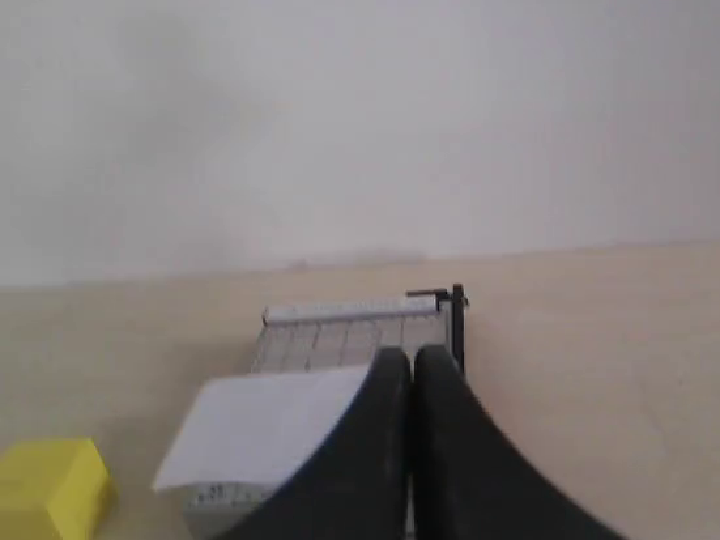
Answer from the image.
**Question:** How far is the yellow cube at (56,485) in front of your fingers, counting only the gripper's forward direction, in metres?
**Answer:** Approx. 0.248 metres

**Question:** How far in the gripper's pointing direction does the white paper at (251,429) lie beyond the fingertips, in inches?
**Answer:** Approx. 12.0 inches

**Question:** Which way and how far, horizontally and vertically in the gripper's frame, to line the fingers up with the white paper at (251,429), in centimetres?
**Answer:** Left 11.7 centimetres and down 24.2 centimetres

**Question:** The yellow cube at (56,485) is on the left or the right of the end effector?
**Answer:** Left

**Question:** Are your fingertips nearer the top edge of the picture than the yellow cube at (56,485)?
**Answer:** Yes

